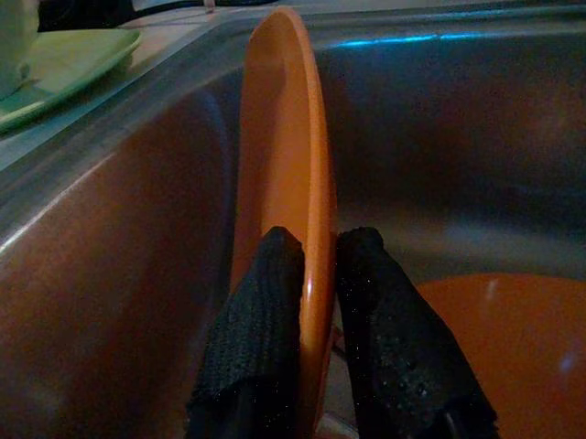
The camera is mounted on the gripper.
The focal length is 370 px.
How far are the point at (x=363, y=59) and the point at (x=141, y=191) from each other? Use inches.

6.8 inches.

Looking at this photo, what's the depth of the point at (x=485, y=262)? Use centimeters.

30.6 centimeters.

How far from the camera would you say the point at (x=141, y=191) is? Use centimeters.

19.5 centimeters.

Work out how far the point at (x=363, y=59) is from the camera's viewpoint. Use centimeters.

25.5 centimeters.

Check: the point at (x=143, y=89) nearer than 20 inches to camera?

Yes.

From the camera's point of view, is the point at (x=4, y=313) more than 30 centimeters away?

No.

